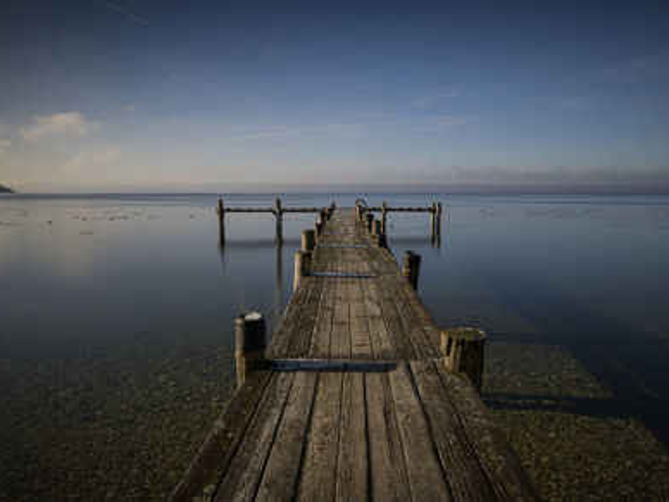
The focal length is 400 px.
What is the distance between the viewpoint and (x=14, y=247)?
2799 cm

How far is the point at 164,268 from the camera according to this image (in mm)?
21651

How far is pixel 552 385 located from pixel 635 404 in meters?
1.45

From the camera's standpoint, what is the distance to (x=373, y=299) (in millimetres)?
8249

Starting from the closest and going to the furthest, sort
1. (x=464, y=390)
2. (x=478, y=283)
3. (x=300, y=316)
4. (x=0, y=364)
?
(x=464, y=390), (x=300, y=316), (x=0, y=364), (x=478, y=283)

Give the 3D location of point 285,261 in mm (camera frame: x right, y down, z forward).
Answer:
(-2784, 627, 23813)

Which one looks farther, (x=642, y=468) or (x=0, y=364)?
(x=0, y=364)

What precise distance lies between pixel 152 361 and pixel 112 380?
38.6 inches

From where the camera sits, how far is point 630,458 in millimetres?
5818

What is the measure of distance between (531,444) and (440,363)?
262 cm

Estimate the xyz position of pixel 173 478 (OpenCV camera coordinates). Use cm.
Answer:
(-222, 318, 576)

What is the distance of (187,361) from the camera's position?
9454mm

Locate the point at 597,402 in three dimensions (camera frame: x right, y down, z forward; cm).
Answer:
(504, 290, 729)

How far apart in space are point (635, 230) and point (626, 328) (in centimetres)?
3344

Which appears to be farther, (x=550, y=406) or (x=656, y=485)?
(x=550, y=406)

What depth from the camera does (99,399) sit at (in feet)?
25.9

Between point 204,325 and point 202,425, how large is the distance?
18.3 feet

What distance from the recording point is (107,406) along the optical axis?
763 cm

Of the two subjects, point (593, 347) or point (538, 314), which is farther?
point (538, 314)

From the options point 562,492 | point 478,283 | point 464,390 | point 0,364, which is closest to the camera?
point 464,390

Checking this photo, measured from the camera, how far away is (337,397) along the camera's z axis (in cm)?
440

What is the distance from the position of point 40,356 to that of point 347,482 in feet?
32.3

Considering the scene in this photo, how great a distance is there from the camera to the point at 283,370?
5053mm
